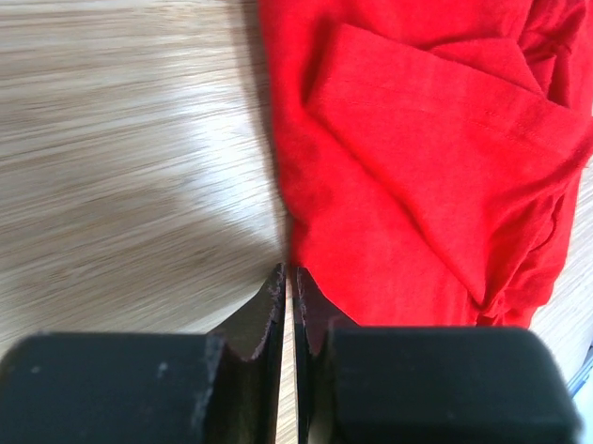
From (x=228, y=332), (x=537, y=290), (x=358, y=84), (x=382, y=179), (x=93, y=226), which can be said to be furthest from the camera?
(x=537, y=290)

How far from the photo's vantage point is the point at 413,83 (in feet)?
0.460

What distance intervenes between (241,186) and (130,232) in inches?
1.52

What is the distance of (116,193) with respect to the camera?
0.104 m

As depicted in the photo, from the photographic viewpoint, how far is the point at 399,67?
0.437ft

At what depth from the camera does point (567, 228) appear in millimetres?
232

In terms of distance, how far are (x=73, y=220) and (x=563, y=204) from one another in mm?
246

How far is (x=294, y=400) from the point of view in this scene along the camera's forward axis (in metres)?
0.187

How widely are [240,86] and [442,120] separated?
0.297 ft

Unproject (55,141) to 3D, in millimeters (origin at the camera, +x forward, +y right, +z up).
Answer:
(92, -60, 20)

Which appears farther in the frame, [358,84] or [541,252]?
[541,252]

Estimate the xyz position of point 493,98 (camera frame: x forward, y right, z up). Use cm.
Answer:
(16.2, 8.8, 5.5)

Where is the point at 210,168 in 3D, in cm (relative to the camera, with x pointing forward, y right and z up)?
(11.9, -2.7, 1.7)

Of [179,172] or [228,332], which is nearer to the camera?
[228,332]

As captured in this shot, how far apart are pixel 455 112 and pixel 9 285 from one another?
170 millimetres

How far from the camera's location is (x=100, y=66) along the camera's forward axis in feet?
0.302

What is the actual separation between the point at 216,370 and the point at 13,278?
9.1cm

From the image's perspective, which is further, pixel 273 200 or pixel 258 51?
pixel 273 200

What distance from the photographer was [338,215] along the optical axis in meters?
0.149

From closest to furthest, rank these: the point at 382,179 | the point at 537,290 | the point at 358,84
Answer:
the point at 358,84
the point at 382,179
the point at 537,290

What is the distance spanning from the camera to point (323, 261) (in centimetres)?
15.5

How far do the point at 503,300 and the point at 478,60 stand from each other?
0.176m

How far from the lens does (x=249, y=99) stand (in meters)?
0.118
